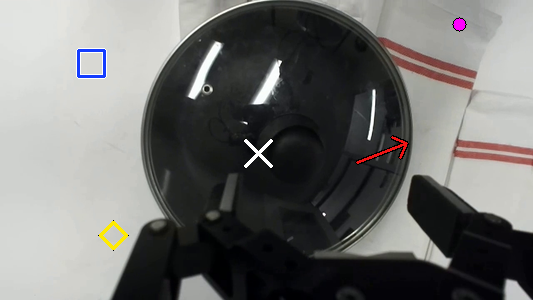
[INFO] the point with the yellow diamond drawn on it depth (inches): 15.3
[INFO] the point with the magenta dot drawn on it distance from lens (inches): 15.5
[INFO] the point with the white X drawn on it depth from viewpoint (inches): 10.0
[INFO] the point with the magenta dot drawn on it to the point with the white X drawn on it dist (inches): 13.1
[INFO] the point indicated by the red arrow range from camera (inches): 11.4
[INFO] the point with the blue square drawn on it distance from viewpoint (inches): 13.6
